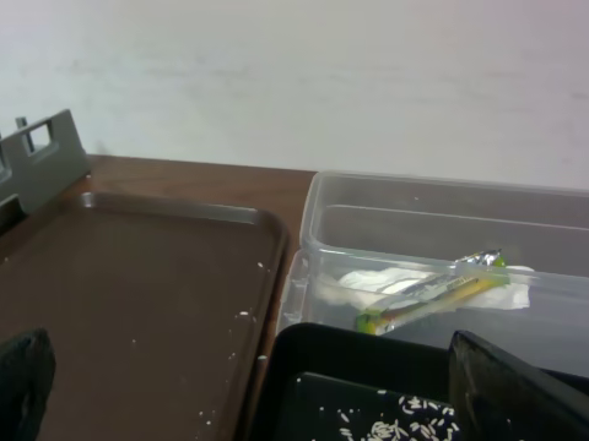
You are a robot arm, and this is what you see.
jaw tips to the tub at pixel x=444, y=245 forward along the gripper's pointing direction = 25.0 cm
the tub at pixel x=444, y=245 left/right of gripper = right
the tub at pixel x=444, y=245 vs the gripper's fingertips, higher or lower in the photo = higher
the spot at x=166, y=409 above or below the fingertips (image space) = below
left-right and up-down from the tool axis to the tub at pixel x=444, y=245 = right 18.2 cm, then down 10.2 cm
